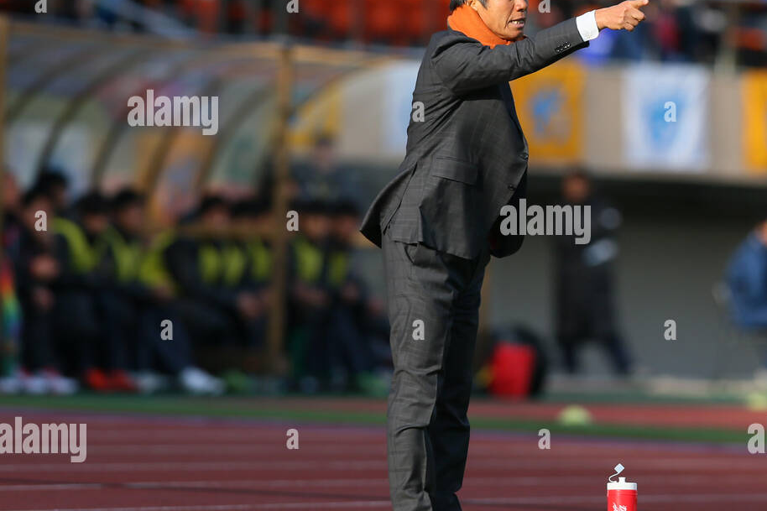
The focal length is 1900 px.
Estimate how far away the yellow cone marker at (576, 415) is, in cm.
1554.7
